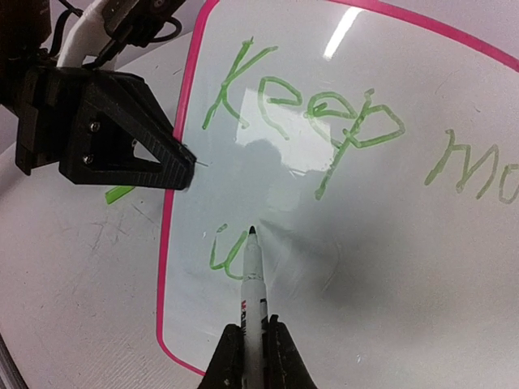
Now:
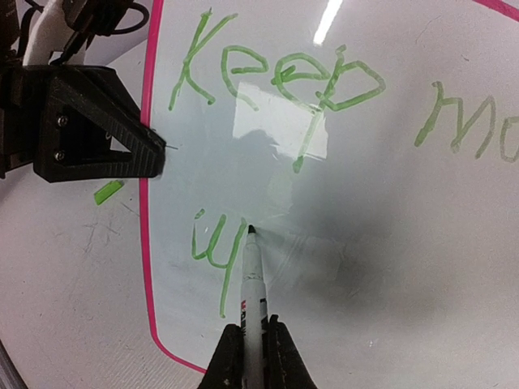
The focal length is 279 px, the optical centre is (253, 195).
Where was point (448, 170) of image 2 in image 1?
[451, 208]
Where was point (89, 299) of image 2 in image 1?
[93, 296]
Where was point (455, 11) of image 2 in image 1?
[473, 66]
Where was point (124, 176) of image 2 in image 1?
[152, 186]
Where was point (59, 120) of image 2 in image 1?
[92, 125]
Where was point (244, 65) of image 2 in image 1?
[280, 96]
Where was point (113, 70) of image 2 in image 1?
[142, 79]
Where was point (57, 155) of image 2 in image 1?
[86, 158]
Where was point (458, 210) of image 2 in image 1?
[456, 243]
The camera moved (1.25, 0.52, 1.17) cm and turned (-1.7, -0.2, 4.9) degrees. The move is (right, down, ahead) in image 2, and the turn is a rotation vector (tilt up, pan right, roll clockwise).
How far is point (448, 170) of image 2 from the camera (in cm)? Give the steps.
Match in image 1: (451, 208)
Lens distortion: too large to triangulate
Estimated depth ≈ 9.7 cm
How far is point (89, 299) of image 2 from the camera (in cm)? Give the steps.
Match in image 1: (93, 296)
Lens distortion: too large to triangulate
Estimated depth ≈ 25.8 cm
